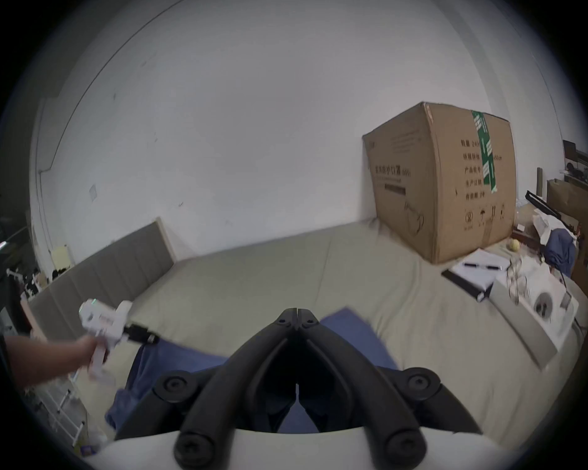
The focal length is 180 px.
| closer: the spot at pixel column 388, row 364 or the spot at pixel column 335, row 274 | spot at pixel column 388, row 364 |
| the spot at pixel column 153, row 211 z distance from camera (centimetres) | 111.1 |
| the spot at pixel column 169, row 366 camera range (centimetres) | 30.2 |
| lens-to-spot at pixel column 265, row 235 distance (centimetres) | 111.0 |
